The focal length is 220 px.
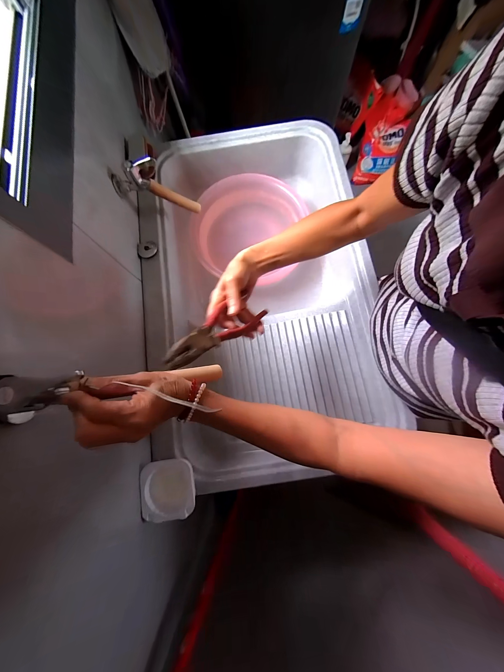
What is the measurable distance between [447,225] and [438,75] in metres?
1.924

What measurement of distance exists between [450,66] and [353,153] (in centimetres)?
53.7

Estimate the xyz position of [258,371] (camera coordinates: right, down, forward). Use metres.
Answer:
(0.018, 0.090, 0.581)

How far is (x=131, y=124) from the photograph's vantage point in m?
0.674

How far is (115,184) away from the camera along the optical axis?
49.4 centimetres

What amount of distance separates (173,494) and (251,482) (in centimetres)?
15.0

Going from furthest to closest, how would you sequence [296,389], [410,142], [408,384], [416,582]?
[416,582] > [296,389] > [408,384] > [410,142]

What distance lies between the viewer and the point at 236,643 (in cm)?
44.2

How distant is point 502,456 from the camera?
0.535 feet

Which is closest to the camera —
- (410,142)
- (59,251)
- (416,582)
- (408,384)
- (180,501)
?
(410,142)

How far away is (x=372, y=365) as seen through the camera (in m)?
0.510

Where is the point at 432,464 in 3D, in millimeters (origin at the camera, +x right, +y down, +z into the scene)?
(159, 113, 198)

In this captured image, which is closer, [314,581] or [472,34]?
[314,581]

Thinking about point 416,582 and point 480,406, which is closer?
point 480,406

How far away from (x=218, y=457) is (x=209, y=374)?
0.246m

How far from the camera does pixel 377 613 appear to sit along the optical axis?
52.9 centimetres

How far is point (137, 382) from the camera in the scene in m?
0.238

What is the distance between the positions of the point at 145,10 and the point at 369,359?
1152 millimetres

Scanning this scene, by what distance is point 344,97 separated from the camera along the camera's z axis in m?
1.341

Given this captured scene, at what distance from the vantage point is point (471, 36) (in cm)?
108.2

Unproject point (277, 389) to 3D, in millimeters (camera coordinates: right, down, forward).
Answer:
(63, 134, 563)

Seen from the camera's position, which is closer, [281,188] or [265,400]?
[265,400]

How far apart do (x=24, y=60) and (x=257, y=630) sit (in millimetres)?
1218
